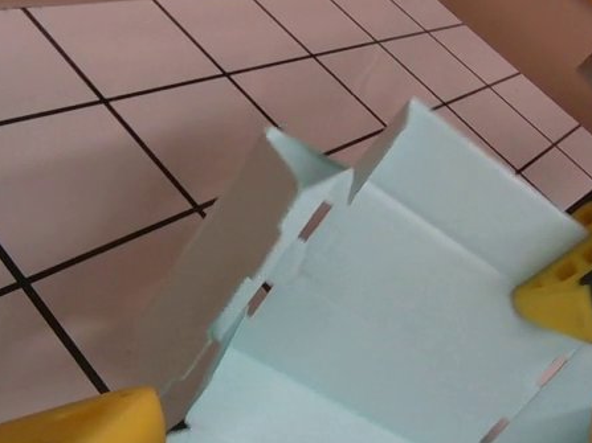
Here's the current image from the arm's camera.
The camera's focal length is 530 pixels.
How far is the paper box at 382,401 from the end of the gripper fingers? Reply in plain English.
The fingertips are 0.181 metres from the paper box.
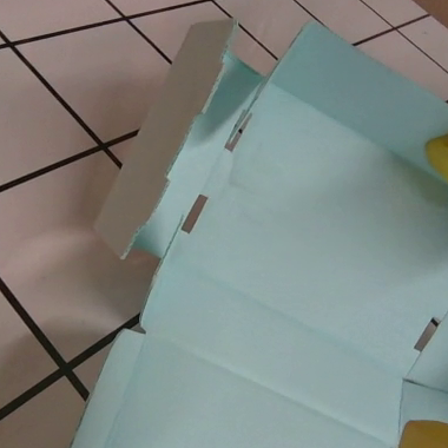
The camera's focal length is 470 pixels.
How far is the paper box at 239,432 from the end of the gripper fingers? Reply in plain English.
The fingertips are 0.134 metres from the paper box at 239,432.
